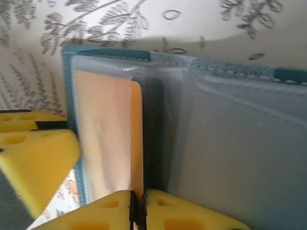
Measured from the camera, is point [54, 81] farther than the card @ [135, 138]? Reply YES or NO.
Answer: YES
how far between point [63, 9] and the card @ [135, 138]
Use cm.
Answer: Somewhere around 8.1 cm.
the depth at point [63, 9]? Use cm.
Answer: It's roughly 12.2 cm from the lens.
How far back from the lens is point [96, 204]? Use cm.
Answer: Depth: 7.7 cm.
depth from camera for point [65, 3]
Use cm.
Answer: 11.9 cm, roughly.
